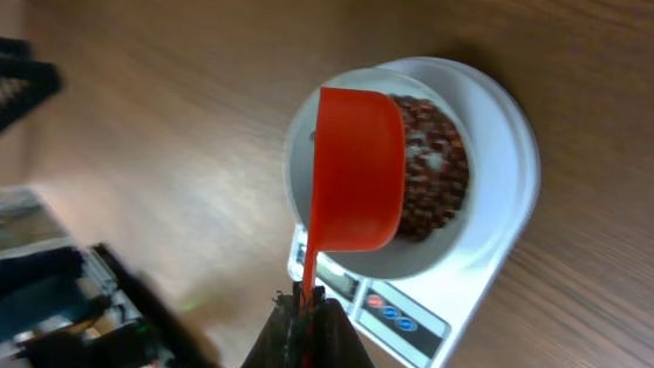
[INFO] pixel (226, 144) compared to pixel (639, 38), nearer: pixel (639, 38)
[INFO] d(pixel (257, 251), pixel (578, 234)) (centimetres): 28.8
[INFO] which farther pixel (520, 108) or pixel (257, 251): pixel (257, 251)
